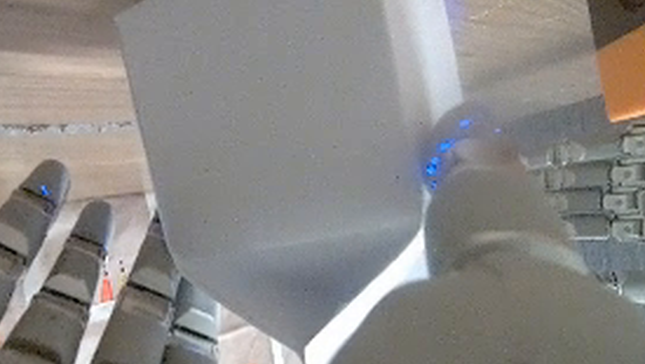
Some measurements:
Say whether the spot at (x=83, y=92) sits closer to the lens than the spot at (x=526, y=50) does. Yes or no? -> yes
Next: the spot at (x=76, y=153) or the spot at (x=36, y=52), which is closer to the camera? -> the spot at (x=36, y=52)
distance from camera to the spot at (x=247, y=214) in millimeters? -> ~126 millimetres
